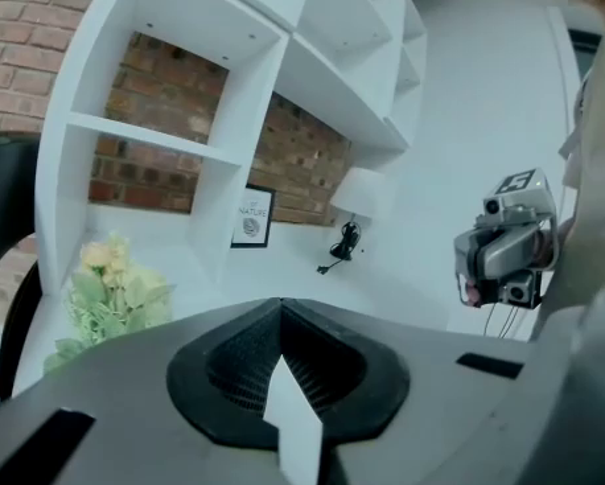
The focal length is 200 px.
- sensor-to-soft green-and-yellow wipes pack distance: Not found
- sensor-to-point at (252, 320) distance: 8.9 cm
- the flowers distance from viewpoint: 16.5 cm
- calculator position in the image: Not in the image
